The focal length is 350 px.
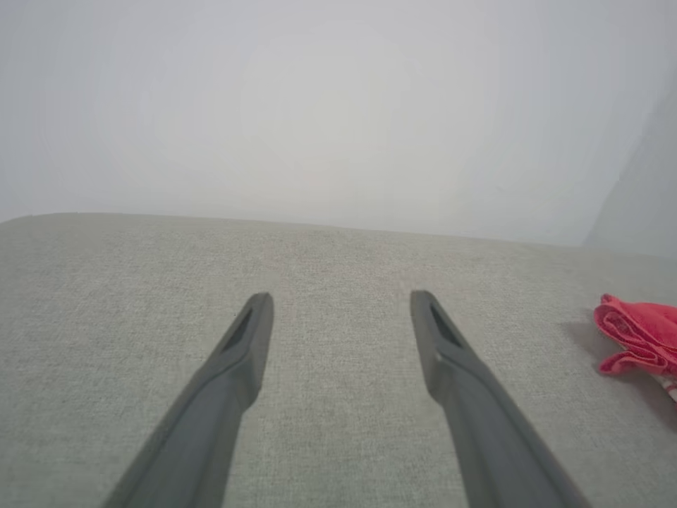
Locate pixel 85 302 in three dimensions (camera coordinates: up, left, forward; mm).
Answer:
(-40, 208, 286)

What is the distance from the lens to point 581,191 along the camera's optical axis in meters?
0.683

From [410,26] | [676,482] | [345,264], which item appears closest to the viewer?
[676,482]

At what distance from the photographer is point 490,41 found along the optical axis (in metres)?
0.527

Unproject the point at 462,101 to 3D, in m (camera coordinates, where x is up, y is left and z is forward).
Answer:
(0.260, -0.212, 0.572)

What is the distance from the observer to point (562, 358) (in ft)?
0.926

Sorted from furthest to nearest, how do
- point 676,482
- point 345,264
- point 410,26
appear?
1. point 410,26
2. point 345,264
3. point 676,482

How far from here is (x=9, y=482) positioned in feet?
0.558

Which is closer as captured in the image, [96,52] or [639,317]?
[639,317]

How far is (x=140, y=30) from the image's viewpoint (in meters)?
0.478

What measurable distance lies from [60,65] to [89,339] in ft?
1.545

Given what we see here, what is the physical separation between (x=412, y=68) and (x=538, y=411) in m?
0.506

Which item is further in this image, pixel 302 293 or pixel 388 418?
pixel 302 293

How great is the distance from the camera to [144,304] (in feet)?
0.948

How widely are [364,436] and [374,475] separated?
0.071 feet

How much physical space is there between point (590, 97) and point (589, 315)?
0.469 metres

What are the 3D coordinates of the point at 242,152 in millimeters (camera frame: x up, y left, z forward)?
(171, 161, 579)

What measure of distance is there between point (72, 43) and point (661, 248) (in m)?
1.213

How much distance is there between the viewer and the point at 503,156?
0.628 metres

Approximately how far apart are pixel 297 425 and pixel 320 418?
1.4cm

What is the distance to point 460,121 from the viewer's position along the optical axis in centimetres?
58.8

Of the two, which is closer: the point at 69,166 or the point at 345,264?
the point at 345,264

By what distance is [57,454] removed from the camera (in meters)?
0.184
